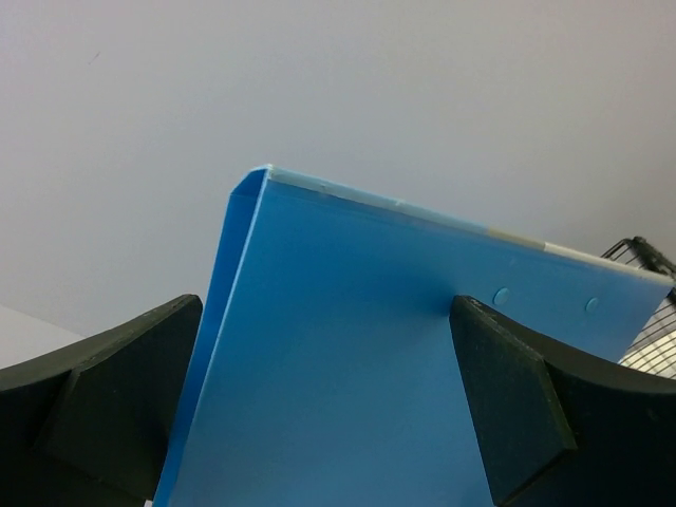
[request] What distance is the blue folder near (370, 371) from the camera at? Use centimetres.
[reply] Around 14.4 cm.
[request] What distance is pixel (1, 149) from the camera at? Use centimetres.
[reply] Around 26.1 cm.
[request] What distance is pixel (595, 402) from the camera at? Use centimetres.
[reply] Around 6.6 cm.
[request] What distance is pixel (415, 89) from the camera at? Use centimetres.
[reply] Around 27.6 cm.
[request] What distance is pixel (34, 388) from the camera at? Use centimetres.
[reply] Around 7.0 cm.
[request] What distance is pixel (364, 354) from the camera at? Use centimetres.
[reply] Around 14.0 cm.
